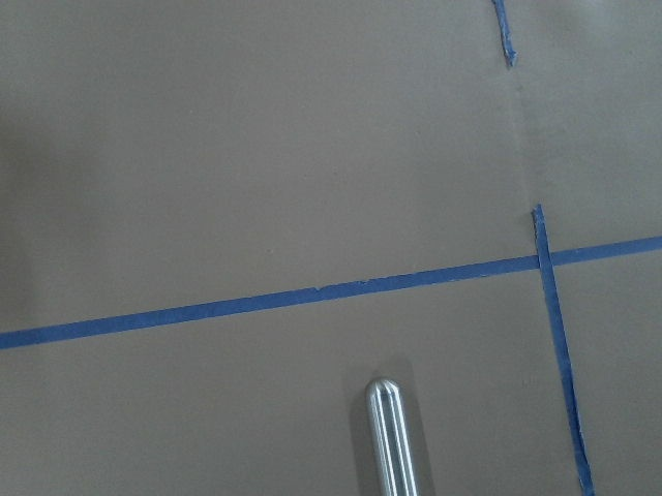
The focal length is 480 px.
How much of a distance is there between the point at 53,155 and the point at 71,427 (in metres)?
0.173

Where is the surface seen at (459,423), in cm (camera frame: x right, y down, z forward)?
(8.7, 11.7, 32.8)

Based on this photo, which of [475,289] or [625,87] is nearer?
[475,289]

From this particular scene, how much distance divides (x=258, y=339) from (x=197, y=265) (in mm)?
63

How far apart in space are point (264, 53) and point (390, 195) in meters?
0.134

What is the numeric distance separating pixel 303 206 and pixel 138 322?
0.132 m

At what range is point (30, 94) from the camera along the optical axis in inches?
12.38

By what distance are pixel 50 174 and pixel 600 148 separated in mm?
390

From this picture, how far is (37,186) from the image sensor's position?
1.014ft

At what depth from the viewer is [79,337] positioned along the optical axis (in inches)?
11.92

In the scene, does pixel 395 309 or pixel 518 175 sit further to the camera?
pixel 518 175

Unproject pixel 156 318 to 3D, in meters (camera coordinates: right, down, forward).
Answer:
(-0.112, 0.044, 0.310)

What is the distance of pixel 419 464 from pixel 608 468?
0.138 m

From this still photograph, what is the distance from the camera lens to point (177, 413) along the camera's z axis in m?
0.305

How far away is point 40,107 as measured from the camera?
0.315 meters

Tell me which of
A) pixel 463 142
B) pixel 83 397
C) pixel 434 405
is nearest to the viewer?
pixel 83 397

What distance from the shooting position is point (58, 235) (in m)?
0.308

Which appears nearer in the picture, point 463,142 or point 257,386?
point 257,386

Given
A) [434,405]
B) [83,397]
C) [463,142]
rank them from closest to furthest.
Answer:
[83,397] < [434,405] < [463,142]

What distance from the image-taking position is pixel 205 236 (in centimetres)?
31.9

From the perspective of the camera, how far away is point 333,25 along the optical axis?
34.7 cm

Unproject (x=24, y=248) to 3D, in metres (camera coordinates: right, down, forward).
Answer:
(-0.195, -0.001, 0.304)

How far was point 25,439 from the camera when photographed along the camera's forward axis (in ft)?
0.960
